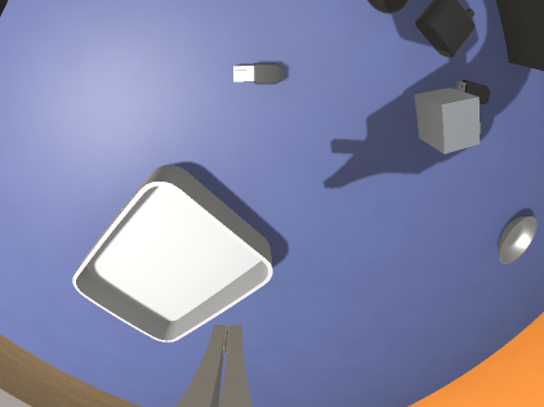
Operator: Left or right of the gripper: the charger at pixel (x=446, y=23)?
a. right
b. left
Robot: a. right
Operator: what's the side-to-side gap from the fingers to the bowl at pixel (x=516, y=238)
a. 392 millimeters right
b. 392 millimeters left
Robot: a. 392 millimeters right
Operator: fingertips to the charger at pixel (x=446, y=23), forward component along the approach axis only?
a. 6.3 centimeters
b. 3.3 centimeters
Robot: a. 6.3 centimeters
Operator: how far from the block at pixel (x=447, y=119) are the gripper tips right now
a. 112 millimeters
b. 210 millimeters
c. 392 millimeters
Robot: b. 210 millimeters
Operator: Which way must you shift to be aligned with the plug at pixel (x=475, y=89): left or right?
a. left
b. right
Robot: b. right
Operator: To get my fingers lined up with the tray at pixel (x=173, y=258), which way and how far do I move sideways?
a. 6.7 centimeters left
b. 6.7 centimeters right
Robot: a. 6.7 centimeters left
